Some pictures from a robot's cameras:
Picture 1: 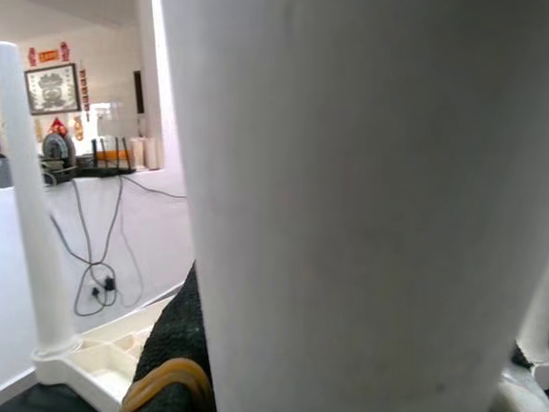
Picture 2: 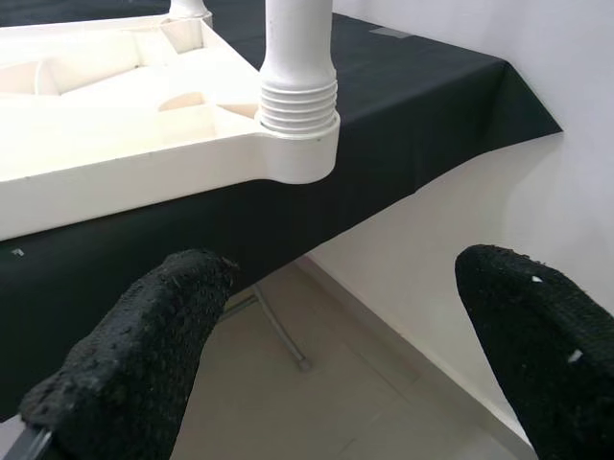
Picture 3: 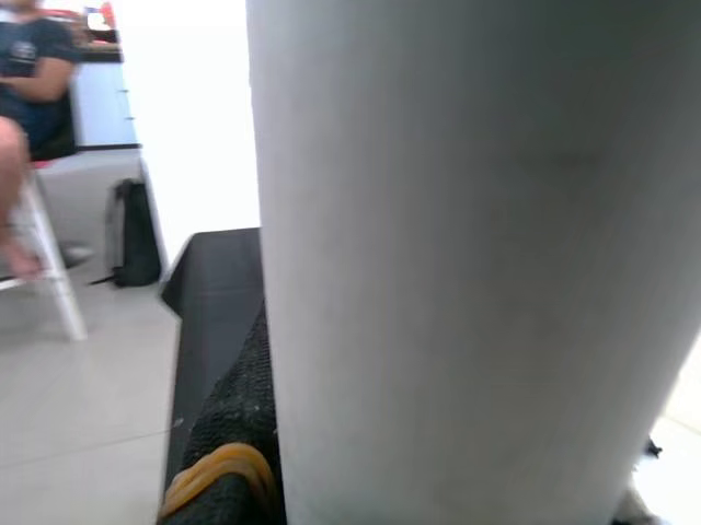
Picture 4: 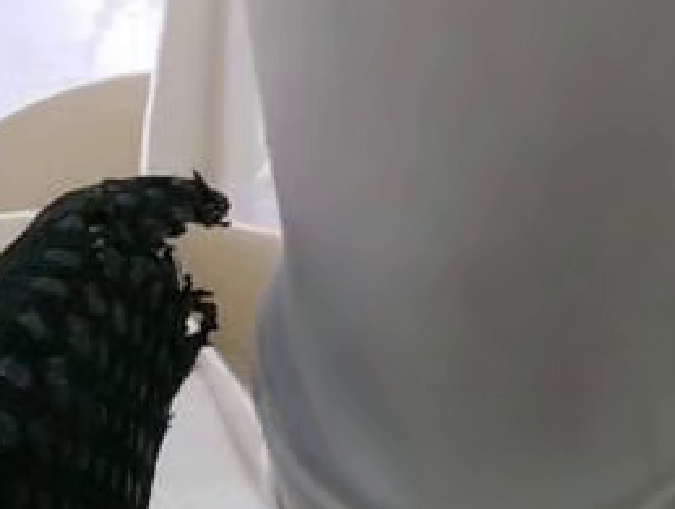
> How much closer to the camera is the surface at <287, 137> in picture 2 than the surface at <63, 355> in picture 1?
0.208 metres.
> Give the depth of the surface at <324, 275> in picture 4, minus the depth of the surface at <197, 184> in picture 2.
-0.156 metres.
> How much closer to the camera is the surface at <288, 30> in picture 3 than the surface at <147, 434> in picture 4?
0.040 metres.
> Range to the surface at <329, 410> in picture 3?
0.060 metres.
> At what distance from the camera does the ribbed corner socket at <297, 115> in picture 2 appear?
0.226 metres.
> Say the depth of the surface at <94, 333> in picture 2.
0.061 metres.
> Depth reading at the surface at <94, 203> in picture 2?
0.218 metres.
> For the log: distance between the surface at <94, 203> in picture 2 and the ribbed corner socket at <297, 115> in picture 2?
0.125 metres.
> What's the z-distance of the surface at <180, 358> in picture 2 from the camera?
0.073 metres.
